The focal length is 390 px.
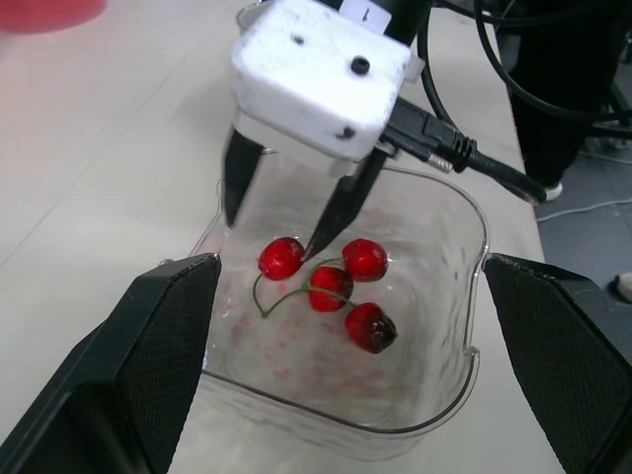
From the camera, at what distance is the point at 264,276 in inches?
10.67

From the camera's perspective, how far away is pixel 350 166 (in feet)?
0.412

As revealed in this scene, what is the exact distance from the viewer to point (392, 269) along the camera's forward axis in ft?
0.914

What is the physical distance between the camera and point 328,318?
0.832ft

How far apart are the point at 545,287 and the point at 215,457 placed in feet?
0.612

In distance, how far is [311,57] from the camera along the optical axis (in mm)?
110

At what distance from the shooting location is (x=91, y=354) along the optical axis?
5.9 centimetres

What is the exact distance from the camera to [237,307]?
0.259 m

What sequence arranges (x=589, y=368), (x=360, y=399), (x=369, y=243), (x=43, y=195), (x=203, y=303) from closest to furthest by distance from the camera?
(x=589, y=368)
(x=203, y=303)
(x=360, y=399)
(x=369, y=243)
(x=43, y=195)

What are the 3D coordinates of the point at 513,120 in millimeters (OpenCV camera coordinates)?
(201, -123, 411)

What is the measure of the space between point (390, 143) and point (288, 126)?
42mm

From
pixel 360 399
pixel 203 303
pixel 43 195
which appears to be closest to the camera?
pixel 203 303

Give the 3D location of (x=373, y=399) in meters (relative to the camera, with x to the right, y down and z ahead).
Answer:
(0.029, 0.090, 0.219)

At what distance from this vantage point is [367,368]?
0.232 metres

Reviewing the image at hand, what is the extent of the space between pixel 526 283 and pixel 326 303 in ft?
0.574

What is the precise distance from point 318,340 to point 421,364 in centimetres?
6.3

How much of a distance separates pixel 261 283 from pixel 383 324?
0.089 meters

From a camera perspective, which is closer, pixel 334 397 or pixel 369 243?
pixel 334 397

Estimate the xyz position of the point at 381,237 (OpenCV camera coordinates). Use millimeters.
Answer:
(46, 0, 295)

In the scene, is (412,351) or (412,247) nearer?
(412,351)

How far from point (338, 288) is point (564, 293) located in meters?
0.186

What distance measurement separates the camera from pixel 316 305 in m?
0.252

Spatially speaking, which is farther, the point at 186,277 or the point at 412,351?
the point at 412,351
